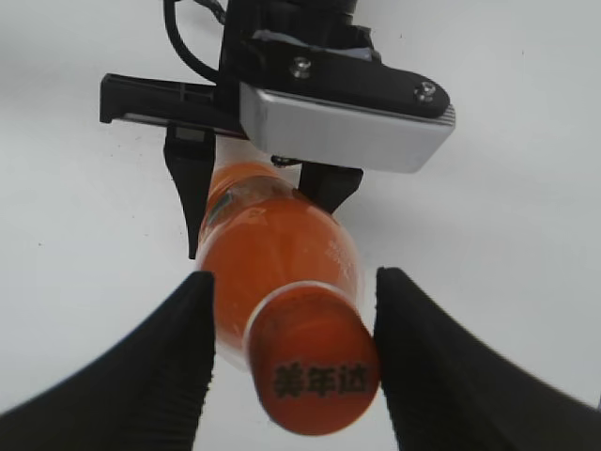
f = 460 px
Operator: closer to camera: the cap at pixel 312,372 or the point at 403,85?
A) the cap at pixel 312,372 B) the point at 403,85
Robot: A
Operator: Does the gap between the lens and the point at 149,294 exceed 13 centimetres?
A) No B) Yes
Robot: B
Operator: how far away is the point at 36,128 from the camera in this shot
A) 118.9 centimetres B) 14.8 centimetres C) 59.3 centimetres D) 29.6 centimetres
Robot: D
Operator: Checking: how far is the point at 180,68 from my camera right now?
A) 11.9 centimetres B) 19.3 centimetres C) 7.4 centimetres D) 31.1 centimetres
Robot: D
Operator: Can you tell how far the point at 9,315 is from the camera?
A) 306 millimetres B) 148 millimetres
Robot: A
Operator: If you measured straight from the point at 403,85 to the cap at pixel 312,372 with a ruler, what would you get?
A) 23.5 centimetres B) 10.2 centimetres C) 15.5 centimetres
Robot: B
